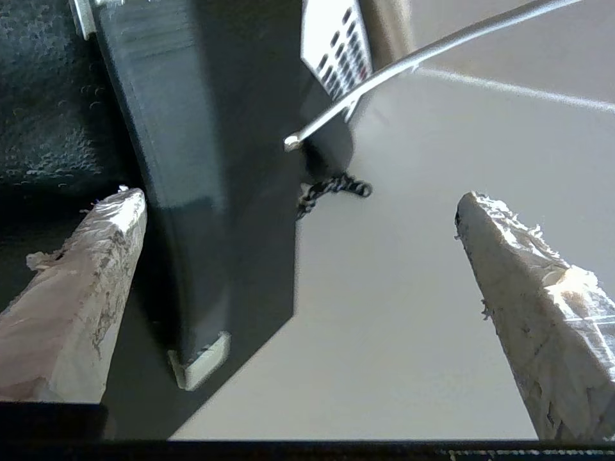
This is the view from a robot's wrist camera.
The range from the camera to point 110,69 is 11.1 cm.
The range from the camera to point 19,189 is 10.6 cm.
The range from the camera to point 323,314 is 46.5 cm.
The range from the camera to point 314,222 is 49.9 cm.
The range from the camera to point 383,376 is 42.5 cm.
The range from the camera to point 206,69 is 13.7 cm.
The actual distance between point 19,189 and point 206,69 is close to 6.9 cm.
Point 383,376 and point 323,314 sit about 8.9 cm from each other.
